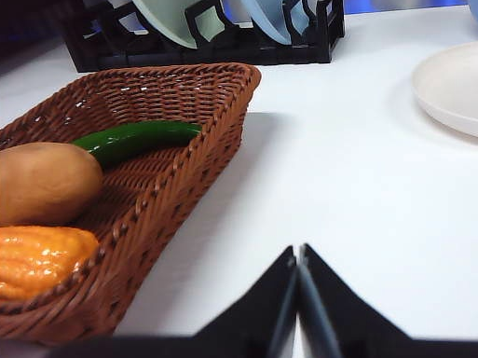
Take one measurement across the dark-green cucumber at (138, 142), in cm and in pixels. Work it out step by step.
Physical size ≈ 2.8 cm
Edge pixels: (134, 123), (142, 154)
Size in the image = √((142 - 134)² + (154 - 123)²) = 32 px
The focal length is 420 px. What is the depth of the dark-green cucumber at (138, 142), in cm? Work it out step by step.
Depth = focal length × physical size / size in the image = 420 × 2.8 / 32 = 36.8 cm
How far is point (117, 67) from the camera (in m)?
0.661
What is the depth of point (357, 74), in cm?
52.8
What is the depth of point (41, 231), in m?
0.242
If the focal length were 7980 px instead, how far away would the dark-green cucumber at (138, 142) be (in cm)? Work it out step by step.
Depth = focal length × physical size / size in the image = 7980 × 2.8 / 32 = 698.2 cm
